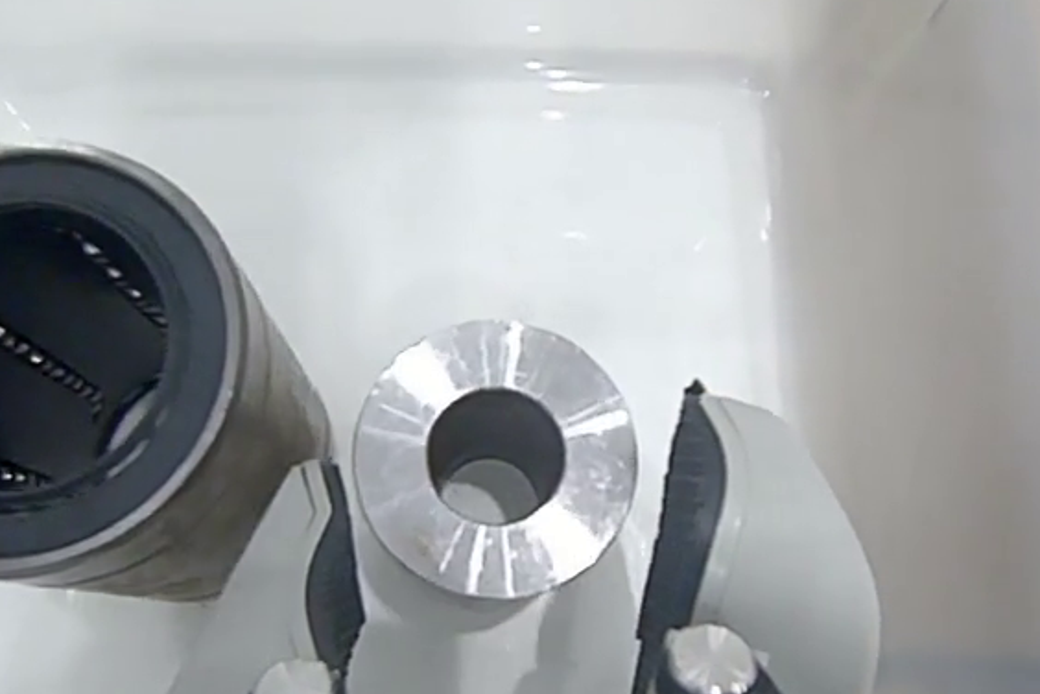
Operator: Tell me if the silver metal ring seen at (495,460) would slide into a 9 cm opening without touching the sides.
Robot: yes
